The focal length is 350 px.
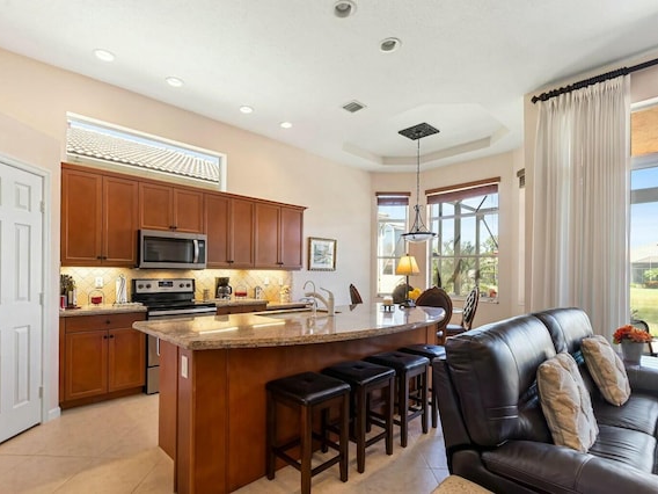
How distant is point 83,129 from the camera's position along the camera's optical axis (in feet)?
13.0

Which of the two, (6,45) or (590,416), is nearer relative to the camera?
(590,416)

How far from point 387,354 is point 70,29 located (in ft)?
12.7

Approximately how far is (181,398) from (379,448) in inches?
60.3

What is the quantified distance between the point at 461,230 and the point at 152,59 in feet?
18.2

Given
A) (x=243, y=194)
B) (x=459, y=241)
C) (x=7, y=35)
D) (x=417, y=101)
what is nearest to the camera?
(x=7, y=35)

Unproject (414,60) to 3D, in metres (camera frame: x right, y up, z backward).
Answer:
(0.82, 1.78, -3.42)

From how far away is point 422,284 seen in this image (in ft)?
23.2

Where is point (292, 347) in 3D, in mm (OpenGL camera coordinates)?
(-256, -699, -2473)

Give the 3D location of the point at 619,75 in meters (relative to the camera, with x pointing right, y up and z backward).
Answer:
(2.72, 1.60, -3.38)

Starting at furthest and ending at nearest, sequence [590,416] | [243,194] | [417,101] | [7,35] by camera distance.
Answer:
[243,194] → [417,101] → [7,35] → [590,416]

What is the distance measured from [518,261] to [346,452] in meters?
4.73

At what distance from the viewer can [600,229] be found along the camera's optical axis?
3.41 m

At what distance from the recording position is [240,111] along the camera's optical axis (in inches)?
182

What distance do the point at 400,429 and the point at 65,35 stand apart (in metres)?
4.47

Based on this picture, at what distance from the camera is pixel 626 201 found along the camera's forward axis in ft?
10.8

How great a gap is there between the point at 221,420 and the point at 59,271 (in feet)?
7.70

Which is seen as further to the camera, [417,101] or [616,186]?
[417,101]

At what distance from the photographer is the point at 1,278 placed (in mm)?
2723

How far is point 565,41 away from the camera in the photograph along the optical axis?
3125mm

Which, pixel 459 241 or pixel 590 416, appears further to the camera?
pixel 459 241

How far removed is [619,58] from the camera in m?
3.40

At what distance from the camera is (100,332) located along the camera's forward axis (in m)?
3.45
